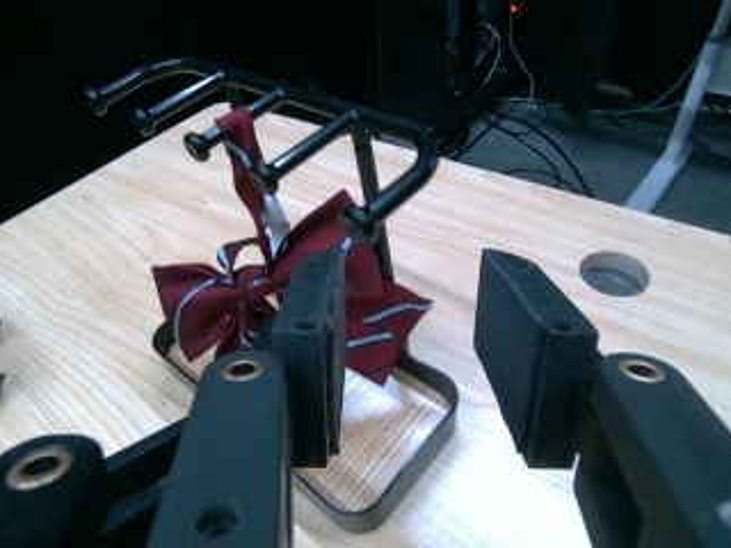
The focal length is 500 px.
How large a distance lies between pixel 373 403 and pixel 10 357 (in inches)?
11.48

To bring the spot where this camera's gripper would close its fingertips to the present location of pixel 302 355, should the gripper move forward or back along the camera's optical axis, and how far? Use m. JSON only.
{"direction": "back", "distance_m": 0.038}

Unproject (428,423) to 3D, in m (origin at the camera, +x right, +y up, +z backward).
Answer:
(0.037, -0.089, -0.294)

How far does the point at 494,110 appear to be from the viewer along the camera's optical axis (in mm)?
1834

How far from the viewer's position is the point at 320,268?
0.097 metres

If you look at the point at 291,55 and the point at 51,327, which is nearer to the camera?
the point at 51,327

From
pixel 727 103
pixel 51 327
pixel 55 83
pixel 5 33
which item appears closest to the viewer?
pixel 51 327

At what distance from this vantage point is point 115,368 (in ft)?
1.194

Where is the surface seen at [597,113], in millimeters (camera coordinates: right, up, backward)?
(833, 579, -1765)

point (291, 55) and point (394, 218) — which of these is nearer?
point (394, 218)

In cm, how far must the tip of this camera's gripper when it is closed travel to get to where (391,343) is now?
17.5

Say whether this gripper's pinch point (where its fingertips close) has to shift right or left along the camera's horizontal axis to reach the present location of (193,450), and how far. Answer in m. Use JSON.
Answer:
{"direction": "left", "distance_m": 0.029}

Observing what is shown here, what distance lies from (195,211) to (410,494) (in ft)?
1.147

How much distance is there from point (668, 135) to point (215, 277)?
1785mm

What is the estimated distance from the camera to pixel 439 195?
18.57 inches

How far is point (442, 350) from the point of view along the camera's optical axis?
34.2cm

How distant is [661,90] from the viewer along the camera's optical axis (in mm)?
1650

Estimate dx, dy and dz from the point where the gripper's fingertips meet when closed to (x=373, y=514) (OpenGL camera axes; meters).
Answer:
(-0.006, -0.114, -0.136)

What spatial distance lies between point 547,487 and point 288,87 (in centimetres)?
24.4

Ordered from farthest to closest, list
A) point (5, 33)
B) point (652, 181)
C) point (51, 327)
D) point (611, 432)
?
point (652, 181)
point (5, 33)
point (51, 327)
point (611, 432)

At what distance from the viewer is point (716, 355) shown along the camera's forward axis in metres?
0.314

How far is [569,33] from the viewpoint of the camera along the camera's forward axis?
4.828 feet

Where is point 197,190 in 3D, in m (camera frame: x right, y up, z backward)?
(-0.177, 0.088, -0.526)

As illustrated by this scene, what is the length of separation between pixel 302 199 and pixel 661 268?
1.044 feet

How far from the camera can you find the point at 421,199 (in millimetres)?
469

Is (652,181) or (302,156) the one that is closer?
(302,156)

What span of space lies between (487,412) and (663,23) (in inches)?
69.63
